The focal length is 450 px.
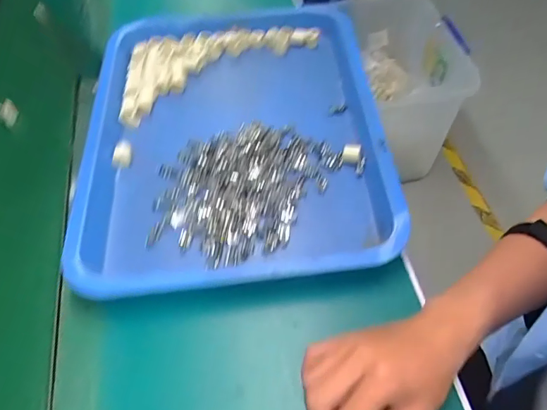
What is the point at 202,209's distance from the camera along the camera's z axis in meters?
0.507

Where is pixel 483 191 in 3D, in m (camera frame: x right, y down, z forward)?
(0.640, -0.042, 1.331)

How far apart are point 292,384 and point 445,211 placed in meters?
1.347

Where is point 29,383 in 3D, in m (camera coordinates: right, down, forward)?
(-0.266, 0.196, 0.512)

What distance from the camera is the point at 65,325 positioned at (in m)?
0.447

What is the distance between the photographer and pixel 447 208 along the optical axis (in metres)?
1.616

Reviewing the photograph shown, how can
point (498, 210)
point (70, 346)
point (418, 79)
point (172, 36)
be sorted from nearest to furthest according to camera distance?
1. point (70, 346)
2. point (172, 36)
3. point (498, 210)
4. point (418, 79)

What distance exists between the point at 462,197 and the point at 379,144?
4.002 feet

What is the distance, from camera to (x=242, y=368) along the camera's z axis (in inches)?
17.06

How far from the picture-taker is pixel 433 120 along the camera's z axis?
4.090 feet

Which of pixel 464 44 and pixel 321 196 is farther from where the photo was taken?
pixel 464 44

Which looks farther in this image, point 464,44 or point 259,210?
point 464,44

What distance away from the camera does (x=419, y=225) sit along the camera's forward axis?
65.79 inches

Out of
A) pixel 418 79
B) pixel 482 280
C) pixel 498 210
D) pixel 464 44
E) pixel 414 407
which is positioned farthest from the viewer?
pixel 418 79

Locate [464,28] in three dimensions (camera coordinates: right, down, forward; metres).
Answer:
(0.486, -0.450, 1.118)

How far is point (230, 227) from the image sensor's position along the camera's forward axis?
0.487 m

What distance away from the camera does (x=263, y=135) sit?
0.544 meters

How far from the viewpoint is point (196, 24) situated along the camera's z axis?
68.7 cm

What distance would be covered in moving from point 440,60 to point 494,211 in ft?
1.624

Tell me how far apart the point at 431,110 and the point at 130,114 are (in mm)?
888

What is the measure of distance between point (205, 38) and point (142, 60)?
101 mm

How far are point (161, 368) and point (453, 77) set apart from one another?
108.3cm

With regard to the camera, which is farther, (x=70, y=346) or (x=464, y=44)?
(x=464, y=44)
